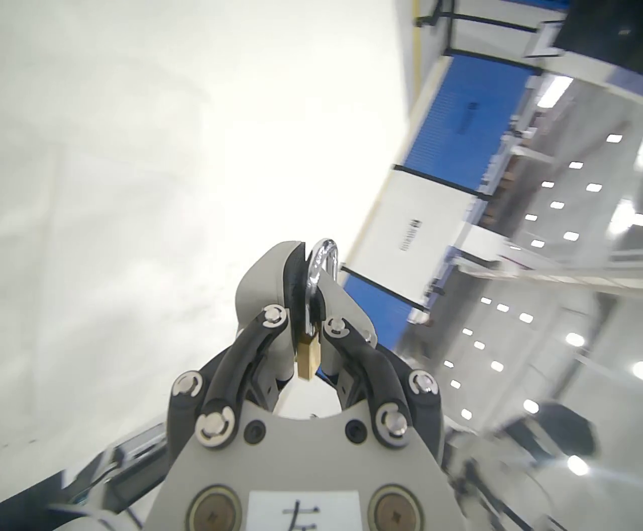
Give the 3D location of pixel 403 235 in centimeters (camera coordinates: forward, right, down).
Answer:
(327.3, 124.5, -41.7)

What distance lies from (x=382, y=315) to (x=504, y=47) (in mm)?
3440

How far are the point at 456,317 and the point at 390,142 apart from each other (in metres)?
6.558

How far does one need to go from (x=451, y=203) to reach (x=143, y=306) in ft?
11.610

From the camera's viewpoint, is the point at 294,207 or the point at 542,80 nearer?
the point at 294,207

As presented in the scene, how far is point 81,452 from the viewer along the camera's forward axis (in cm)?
21.8

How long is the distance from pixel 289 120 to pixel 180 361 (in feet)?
0.965

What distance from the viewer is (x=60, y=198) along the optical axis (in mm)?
118

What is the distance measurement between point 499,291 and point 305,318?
6.972 meters

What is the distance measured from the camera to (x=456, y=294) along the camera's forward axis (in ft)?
19.462

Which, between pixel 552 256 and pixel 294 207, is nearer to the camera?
pixel 294 207

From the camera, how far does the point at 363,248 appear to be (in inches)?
137.54

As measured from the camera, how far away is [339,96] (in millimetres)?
281

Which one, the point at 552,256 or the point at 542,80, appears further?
the point at 552,256

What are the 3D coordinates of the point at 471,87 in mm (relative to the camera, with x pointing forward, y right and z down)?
(2809, 1974, -2206)

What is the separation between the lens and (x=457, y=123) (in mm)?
2909

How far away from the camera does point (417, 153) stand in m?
3.134

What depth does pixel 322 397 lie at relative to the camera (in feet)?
11.796

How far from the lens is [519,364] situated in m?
5.174

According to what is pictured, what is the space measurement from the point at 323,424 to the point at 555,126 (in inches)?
223.72

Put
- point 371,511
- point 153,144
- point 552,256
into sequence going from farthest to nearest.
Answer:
point 552,256
point 153,144
point 371,511

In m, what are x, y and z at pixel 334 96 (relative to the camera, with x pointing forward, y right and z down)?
(0.273, 0.025, -0.196)

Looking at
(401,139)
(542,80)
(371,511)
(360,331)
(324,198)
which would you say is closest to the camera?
(371,511)
